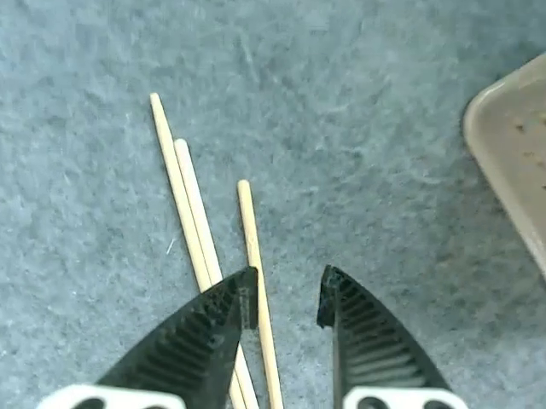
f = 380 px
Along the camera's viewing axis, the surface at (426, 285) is 0.186 m out.
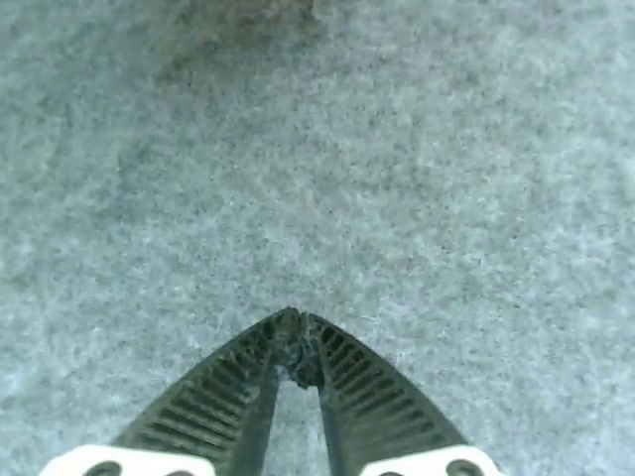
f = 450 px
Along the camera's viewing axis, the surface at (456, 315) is 0.136 m out.
